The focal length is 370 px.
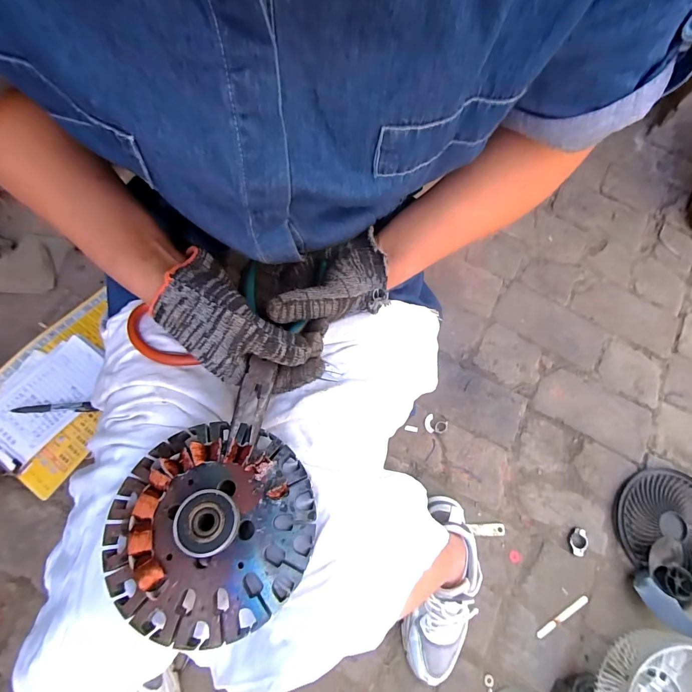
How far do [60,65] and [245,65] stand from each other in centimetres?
7.9

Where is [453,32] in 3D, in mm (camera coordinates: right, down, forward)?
(50, -147, 173)

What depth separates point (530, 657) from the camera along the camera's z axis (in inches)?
24.59

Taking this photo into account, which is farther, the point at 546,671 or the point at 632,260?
the point at 632,260

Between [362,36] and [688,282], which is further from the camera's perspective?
[688,282]

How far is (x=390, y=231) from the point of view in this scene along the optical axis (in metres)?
0.360

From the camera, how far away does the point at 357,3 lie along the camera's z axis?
0.528ft

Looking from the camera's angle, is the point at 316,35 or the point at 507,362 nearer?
the point at 316,35

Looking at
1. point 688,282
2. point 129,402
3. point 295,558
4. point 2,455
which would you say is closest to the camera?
point 295,558

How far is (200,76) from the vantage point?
18.1cm

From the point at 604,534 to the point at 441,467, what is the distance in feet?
1.035

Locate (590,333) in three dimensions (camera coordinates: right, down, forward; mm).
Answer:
(538, -27, 814)

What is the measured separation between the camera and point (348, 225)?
0.332 m

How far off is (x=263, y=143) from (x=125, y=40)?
71mm

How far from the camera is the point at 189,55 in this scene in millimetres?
177

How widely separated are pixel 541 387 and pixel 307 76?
0.748 metres

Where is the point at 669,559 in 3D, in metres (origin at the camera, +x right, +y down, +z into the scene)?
(0.573, 0.377, 0.655)

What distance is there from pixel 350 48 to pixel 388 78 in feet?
0.078

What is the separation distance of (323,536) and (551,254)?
2.831 ft

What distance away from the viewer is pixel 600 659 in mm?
621

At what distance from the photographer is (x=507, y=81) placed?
0.211 meters

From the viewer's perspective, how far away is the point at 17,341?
2.399 feet

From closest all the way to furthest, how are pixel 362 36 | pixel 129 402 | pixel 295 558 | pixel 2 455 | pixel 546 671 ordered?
1. pixel 362 36
2. pixel 295 558
3. pixel 129 402
4. pixel 2 455
5. pixel 546 671
